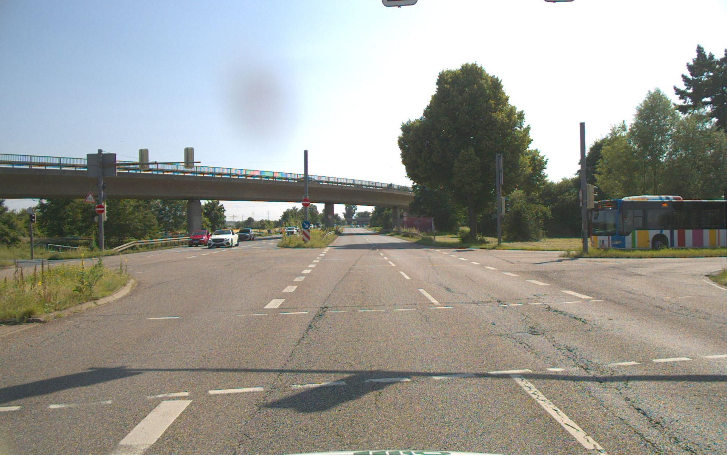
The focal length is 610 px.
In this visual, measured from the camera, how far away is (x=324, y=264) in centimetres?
2458

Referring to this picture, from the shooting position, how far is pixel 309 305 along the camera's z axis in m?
11.9

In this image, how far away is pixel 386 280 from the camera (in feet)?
56.6

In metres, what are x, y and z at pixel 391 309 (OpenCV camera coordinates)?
(0.41, 1.52, 11.32)

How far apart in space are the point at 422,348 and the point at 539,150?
47.6 metres

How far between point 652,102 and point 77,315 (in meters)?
46.4

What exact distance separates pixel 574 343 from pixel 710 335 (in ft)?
7.02

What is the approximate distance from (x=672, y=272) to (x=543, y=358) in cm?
1493

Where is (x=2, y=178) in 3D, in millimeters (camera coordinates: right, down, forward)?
(-30817, -3654, 51385)

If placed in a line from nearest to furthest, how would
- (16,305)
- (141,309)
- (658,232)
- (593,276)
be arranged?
(16,305), (141,309), (593,276), (658,232)

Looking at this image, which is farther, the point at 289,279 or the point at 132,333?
the point at 289,279

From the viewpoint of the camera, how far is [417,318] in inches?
403

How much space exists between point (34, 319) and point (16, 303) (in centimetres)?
87

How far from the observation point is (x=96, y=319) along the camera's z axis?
10.1m

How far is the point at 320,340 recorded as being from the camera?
27.0ft

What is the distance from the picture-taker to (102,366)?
6680 millimetres

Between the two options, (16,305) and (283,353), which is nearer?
(283,353)

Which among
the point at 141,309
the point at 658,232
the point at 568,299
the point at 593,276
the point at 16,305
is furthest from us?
the point at 658,232

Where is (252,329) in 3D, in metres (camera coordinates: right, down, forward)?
(-1.72, 1.48, 9.00)

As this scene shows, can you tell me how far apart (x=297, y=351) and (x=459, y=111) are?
45.3 m

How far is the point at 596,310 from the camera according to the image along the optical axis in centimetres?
1112

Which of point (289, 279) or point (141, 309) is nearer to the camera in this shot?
point (141, 309)

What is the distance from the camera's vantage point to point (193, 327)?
924 centimetres
